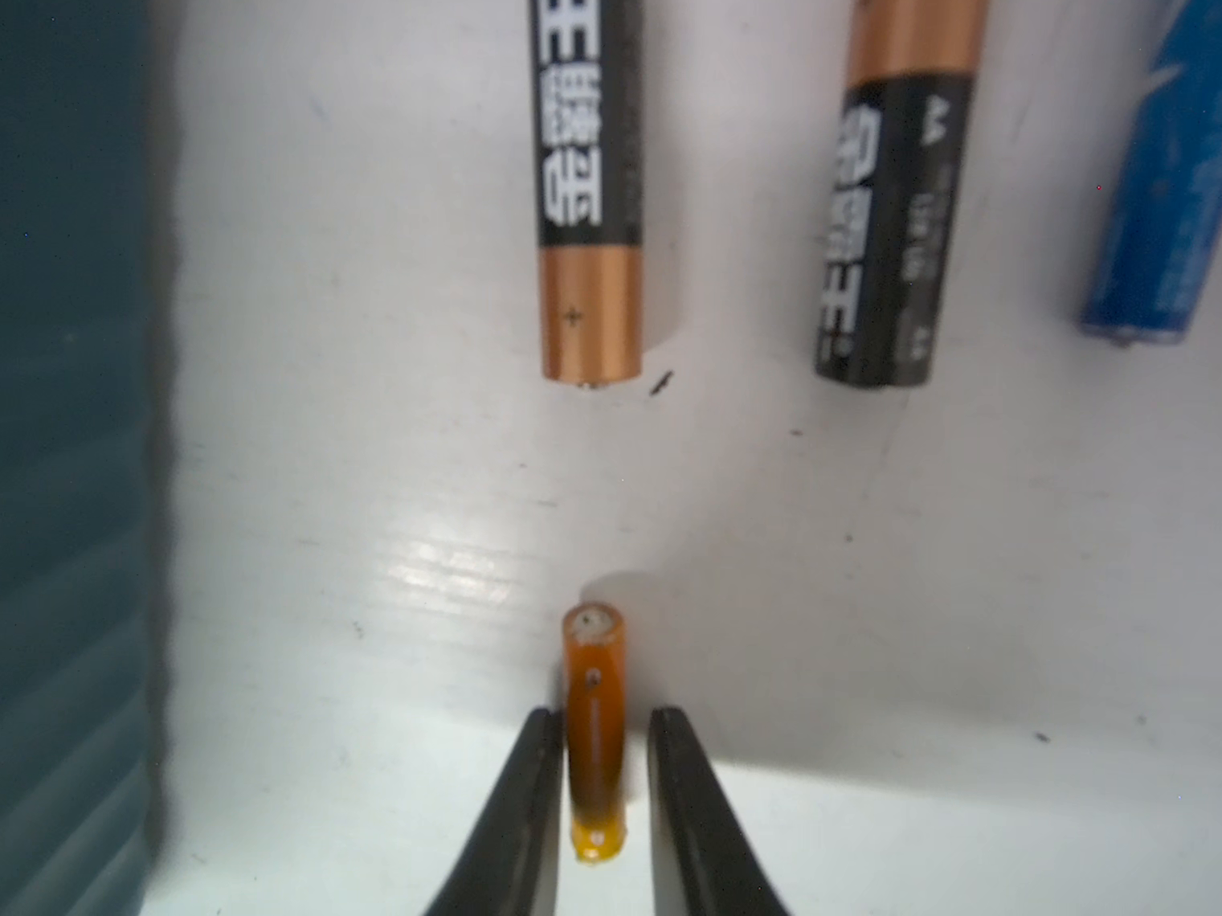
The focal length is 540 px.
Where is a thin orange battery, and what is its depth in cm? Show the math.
Pixel: (594, 626)
Edge pixels: (592, 602), (601, 860)
Size in pixels = √((601 − 592)² + (860 − 602)²) = 258 px
Real size ≈ 4.5 cm
Distance from the camera = focal length × real size / size in pixels = 540 × 4.5 / 258 = 9.4 cm
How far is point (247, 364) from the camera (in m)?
0.084
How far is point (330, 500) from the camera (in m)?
0.090
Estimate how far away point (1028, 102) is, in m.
0.068
